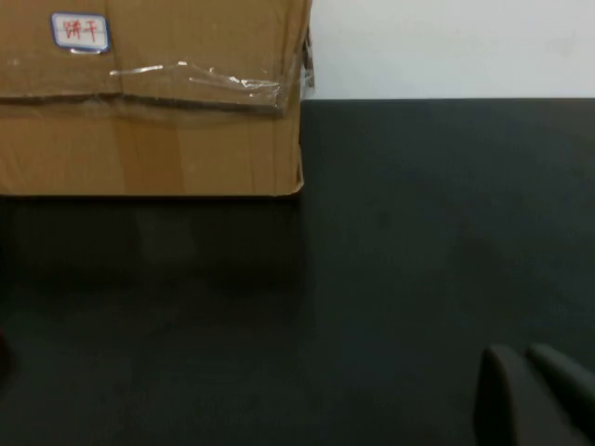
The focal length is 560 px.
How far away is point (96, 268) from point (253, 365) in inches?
5.76

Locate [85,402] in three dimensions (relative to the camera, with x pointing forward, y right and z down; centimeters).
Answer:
(33.6, -12.4, 9.9)

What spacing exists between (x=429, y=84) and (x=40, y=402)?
1.642ft

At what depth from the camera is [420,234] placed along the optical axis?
0.460 m

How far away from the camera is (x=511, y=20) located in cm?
58.9

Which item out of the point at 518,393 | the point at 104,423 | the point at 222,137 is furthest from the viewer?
the point at 222,137

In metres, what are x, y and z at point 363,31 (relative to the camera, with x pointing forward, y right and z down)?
(0.593, 0.070, -0.214)

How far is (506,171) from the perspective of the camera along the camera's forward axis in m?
0.531

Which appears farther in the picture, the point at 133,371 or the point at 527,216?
the point at 527,216

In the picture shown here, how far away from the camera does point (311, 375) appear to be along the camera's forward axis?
356 millimetres

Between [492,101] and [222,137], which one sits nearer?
[222,137]

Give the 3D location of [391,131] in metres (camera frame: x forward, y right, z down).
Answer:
(0.577, 0.098, -0.106)

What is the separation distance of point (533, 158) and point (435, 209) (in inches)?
5.37

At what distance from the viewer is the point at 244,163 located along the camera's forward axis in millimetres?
468

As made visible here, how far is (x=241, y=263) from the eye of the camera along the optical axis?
428 mm

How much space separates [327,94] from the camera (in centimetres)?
63.8

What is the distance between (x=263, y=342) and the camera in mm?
374

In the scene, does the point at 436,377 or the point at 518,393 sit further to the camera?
the point at 436,377

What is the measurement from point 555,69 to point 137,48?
1.521 ft

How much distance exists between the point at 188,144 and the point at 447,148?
10.16 inches

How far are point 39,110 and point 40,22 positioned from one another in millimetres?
71

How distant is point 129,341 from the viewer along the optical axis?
37.0cm

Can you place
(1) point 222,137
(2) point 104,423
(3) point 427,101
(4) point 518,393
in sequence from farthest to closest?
(3) point 427,101, (1) point 222,137, (2) point 104,423, (4) point 518,393
